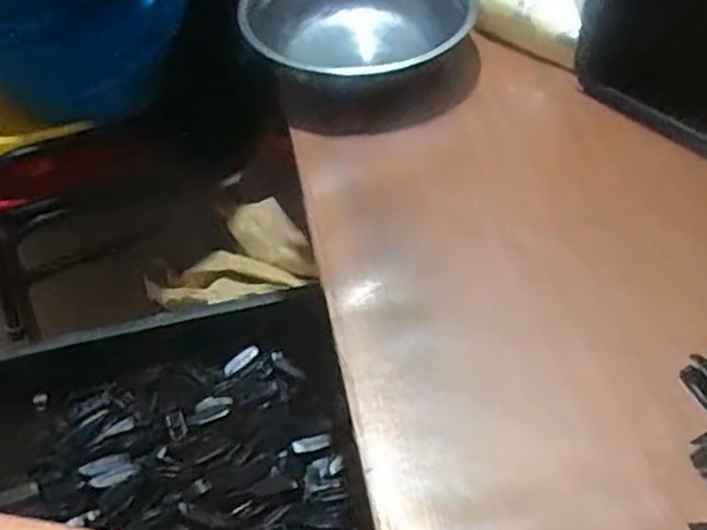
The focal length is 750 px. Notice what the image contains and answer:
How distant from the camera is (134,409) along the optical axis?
2.958 ft

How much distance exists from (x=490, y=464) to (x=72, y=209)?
812 mm

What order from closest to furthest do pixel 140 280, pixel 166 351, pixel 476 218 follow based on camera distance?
pixel 476 218 → pixel 166 351 → pixel 140 280

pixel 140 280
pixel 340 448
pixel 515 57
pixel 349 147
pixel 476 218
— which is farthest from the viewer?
pixel 140 280

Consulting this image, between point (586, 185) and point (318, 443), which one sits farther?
point (318, 443)

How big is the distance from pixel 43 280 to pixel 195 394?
367 millimetres

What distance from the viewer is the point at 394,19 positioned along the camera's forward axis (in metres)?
0.763

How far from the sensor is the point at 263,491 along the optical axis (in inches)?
31.59

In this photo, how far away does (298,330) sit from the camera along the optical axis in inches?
36.46

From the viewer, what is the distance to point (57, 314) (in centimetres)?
116.7

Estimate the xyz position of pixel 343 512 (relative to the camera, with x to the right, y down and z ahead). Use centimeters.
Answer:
(-1.0, 25.3, 77.7)

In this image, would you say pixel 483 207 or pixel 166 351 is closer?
pixel 483 207

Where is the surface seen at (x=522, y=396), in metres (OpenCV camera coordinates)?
(0.107, 0.083, 0.474)

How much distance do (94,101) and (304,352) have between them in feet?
1.611

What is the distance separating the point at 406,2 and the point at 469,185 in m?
0.275

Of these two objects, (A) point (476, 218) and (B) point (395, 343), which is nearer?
(B) point (395, 343)

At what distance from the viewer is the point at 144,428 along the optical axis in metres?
0.876

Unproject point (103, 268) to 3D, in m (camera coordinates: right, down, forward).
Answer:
(-0.376, 0.005, 1.138)

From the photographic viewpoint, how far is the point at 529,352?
49.8cm

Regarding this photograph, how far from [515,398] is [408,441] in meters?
0.076

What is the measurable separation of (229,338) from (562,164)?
479mm

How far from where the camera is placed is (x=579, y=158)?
635 mm

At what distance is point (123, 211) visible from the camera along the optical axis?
110.0 centimetres
